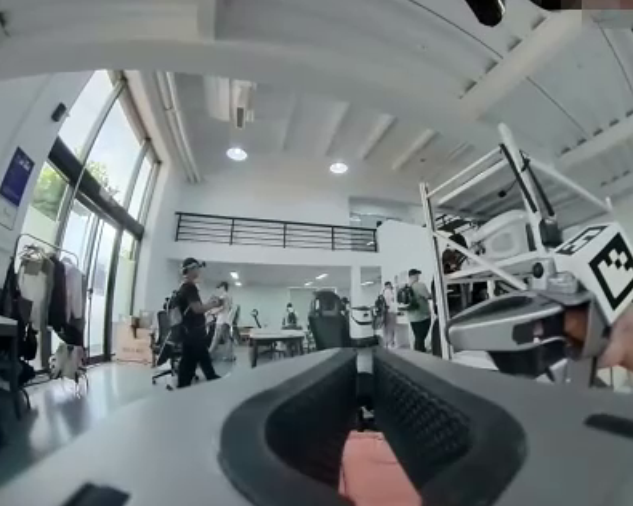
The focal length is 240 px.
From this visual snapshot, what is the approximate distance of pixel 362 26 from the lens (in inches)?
43.45

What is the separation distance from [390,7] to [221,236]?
22.216 ft

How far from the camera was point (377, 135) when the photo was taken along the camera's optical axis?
20.181ft

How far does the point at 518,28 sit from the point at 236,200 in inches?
286.93

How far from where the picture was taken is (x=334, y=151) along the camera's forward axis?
7.115 metres

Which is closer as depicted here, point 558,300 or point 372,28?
point 558,300

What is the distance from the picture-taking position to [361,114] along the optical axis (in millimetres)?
5454

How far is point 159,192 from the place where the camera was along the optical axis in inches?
217.18

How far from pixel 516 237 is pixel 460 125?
3.996ft

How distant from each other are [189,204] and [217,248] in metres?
1.621

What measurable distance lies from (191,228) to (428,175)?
318.81 inches

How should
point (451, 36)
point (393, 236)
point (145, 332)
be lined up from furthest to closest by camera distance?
point (393, 236) → point (145, 332) → point (451, 36)

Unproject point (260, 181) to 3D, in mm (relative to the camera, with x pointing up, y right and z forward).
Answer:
(2181, -1780, 7322)

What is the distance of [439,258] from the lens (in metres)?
1.235

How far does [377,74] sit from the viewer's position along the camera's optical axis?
1321 mm

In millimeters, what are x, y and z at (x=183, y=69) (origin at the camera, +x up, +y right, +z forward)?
(1087, -868, 1183)

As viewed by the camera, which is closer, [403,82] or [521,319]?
[521,319]

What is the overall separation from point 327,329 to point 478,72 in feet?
7.433

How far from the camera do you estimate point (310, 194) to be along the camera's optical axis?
24.781ft

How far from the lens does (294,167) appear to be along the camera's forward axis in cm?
757.2

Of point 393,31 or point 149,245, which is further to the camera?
point 149,245

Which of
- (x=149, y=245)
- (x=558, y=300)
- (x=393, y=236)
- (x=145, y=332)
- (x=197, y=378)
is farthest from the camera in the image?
(x=393, y=236)

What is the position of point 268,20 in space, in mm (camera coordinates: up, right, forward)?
(1400, -359, 1098)
